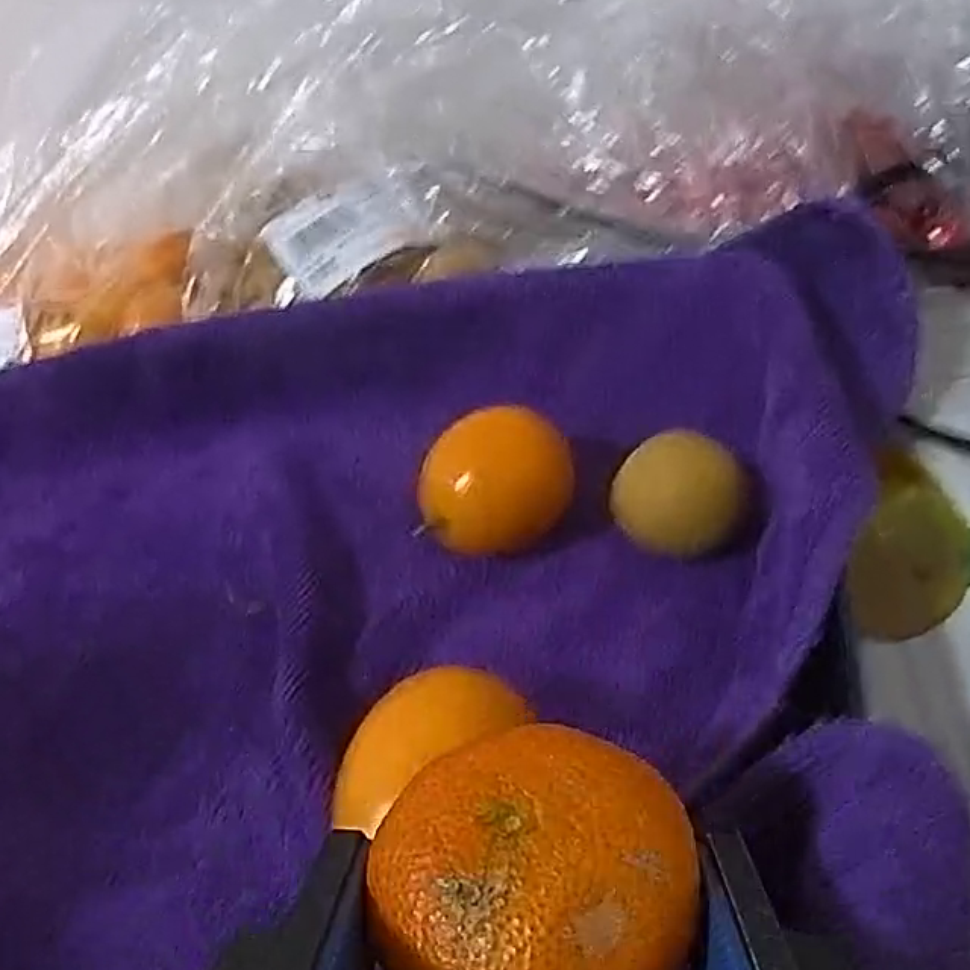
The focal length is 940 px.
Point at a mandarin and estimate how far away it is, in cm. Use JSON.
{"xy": [532, 890], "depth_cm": 9.7}
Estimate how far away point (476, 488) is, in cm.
19.1
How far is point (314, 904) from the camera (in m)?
0.10
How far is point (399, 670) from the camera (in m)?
0.19
